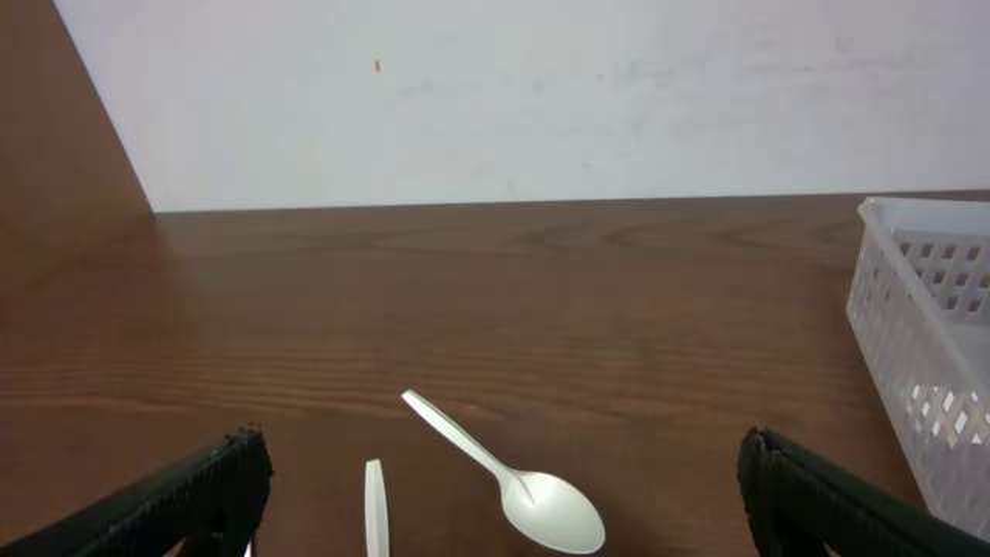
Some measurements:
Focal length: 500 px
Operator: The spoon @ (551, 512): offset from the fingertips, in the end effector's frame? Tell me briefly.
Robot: Shift 1.1 inches right, 5.8 inches down and 4.2 inches forward.
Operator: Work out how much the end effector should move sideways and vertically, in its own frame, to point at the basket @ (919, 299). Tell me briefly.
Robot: Go 8.5 inches right and 1.9 inches down.
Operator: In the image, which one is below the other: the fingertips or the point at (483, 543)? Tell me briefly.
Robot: The point at (483, 543) appears below the fingertips in the image.
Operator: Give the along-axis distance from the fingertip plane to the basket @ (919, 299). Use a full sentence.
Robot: Only counting the approach direction, the basket @ (919, 299) is forward of the fingertip plane by 6.1 inches.
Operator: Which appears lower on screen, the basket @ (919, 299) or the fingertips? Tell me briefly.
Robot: The fingertips are lower in the picture.
